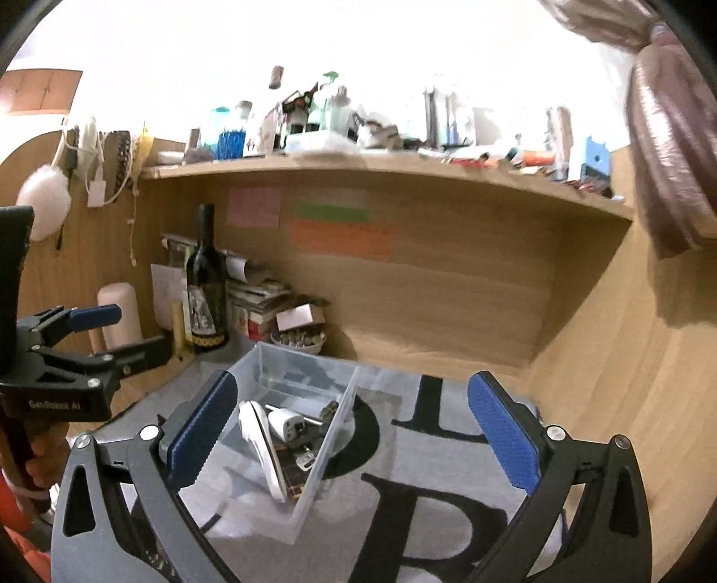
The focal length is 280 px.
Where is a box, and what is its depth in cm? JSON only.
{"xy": [307, 314], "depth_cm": 49.8}
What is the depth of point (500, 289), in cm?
44.7
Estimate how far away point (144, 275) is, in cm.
45.0
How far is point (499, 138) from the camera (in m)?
0.39
